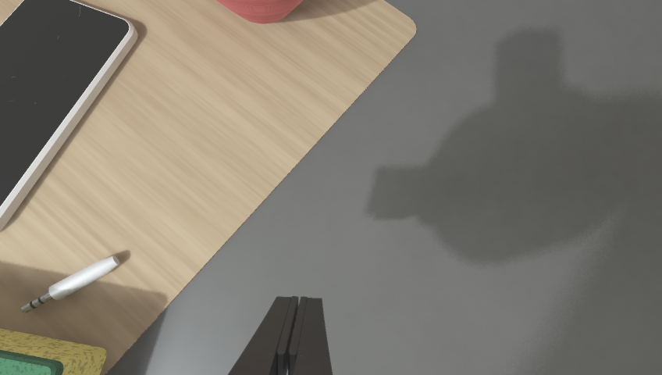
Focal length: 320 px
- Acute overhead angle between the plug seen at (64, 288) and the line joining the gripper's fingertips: 35°
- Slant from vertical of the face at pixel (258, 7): 31°
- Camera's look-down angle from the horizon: 71°
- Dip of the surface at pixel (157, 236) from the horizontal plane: 0°
